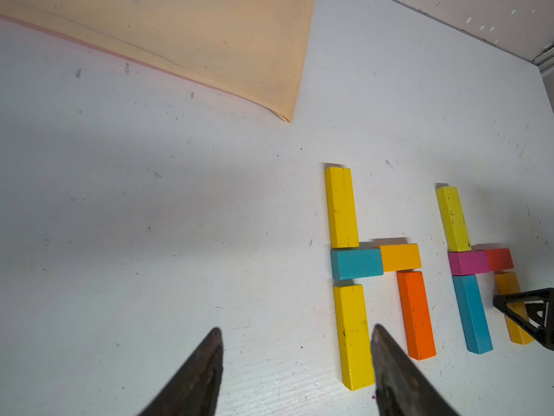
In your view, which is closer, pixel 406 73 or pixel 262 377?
pixel 262 377

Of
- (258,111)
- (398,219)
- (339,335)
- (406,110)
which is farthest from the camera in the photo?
(406,110)

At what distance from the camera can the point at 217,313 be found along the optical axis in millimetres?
221

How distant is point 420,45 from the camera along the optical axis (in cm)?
41.4

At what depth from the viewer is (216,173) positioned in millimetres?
249

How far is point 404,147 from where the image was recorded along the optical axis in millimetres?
340

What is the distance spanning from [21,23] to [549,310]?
613mm

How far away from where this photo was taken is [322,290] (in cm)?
25.3

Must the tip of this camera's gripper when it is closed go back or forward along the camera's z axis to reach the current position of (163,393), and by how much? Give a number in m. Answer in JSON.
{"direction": "back", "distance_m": 0.027}

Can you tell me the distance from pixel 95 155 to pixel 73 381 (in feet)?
0.554

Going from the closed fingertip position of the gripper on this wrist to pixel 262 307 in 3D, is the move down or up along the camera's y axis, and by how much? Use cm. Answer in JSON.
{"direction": "down", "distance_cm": 4.2}

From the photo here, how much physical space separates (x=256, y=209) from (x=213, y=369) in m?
0.173

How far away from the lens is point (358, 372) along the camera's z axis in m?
0.228

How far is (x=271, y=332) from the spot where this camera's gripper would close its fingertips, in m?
0.149

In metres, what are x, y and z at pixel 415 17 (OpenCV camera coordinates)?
(0.272, -0.349, 0.430)

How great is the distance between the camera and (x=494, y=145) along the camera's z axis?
41.3cm

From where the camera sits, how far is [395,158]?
0.330 m

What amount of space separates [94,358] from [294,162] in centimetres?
24.3

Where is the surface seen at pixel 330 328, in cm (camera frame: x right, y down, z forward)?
(5.7, 12.0, 24.6)

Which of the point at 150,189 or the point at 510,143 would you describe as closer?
the point at 150,189

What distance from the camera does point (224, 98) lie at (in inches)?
10.70

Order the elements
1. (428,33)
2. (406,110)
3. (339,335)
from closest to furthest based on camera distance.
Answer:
1. (339,335)
2. (406,110)
3. (428,33)

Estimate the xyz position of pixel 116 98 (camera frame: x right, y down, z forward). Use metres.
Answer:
(-0.155, -0.100, 0.238)

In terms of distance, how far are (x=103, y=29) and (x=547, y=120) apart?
85.8 cm

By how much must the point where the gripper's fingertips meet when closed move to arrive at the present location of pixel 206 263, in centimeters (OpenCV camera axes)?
(-7.3, 0.0, 13.2)

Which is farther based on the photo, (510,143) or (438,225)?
(510,143)

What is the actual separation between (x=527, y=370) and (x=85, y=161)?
599 millimetres
